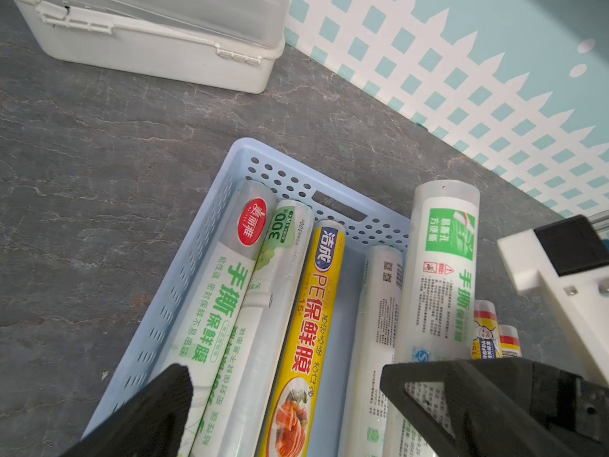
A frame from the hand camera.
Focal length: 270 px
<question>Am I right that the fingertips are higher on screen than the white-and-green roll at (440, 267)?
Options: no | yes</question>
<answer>no</answer>
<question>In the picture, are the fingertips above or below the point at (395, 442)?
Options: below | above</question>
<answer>above</answer>
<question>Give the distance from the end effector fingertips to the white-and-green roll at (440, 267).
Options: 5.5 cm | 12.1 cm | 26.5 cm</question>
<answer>12.1 cm</answer>
